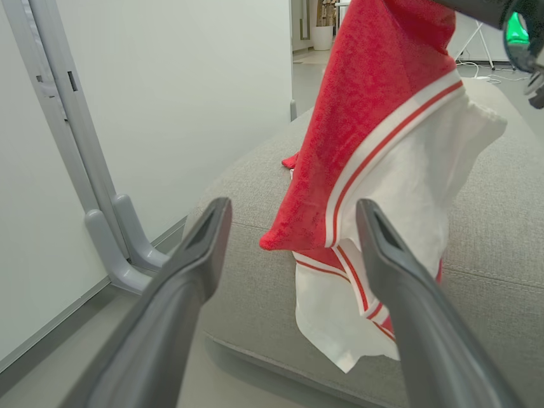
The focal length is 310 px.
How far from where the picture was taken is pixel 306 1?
451.3 cm

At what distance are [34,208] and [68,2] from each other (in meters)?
0.36

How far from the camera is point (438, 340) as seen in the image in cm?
6.0

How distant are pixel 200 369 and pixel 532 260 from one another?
540 millimetres

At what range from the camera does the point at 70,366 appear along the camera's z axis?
600mm

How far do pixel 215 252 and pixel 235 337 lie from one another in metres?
0.42

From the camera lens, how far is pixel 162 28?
0.70 m

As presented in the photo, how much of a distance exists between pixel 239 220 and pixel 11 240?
1.335 feet

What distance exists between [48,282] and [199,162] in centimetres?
46.4

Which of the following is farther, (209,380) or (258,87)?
(258,87)

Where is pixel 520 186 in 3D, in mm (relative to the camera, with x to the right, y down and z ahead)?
(312, -22, 373)

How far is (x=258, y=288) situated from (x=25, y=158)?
0.45 metres

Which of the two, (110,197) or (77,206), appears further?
(110,197)

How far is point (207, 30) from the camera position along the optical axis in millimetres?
828

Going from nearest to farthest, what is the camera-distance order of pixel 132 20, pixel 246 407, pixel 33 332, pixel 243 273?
1. pixel 243 273
2. pixel 246 407
3. pixel 33 332
4. pixel 132 20

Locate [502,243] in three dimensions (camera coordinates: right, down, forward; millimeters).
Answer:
(238, 41, 309)

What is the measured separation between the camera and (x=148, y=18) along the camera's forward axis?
66.7 cm

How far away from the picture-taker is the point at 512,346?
0.29 meters

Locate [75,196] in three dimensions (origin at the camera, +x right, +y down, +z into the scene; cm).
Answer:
(-37.7, -1.5, 60.7)

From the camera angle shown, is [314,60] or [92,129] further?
[314,60]

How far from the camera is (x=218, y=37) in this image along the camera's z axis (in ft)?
2.87

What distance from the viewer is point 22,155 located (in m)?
0.51

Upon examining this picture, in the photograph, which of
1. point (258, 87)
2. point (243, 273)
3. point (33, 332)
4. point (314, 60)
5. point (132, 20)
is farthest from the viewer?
point (314, 60)
